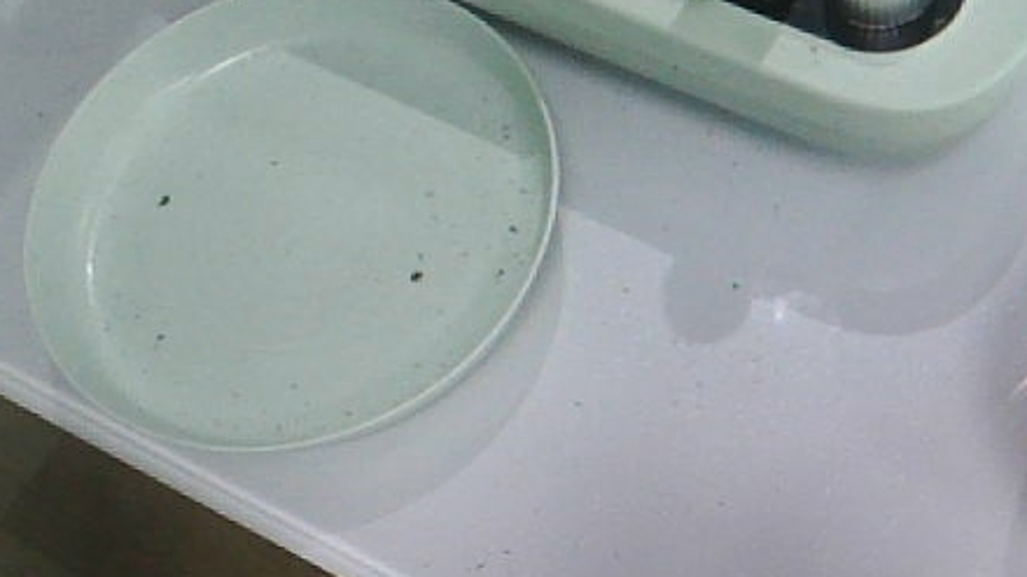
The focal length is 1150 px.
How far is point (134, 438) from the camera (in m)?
0.387
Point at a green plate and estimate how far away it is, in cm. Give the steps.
Position in the image: (290, 216)
Opposite edges: (26, 262), (556, 166)
Span in pixels = √((556 - 26)² + (262 - 166)²) = 539 px
True span ≈ 18.4 cm
Distance = focal length × true span / span in pixels = 1150 × 18.4 / 539 = 39.3 cm
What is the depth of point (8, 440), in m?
1.291
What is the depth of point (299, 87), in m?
0.427
